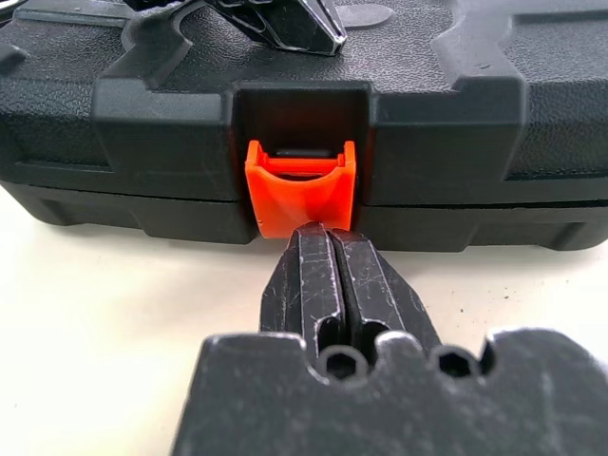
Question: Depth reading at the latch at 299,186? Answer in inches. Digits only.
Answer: 3.5

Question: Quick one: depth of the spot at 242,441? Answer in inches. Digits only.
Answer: 1.5

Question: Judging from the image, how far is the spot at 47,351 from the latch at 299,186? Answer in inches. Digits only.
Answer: 3.9

